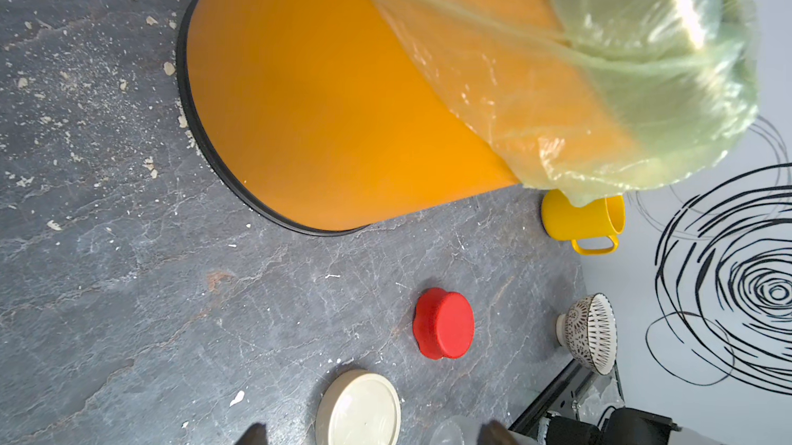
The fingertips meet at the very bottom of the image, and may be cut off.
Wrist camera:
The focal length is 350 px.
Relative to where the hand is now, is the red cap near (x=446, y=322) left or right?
Right.
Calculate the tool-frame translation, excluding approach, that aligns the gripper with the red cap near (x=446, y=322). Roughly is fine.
Right: 7 cm and down: 15 cm.
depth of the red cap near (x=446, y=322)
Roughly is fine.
About 37 cm.
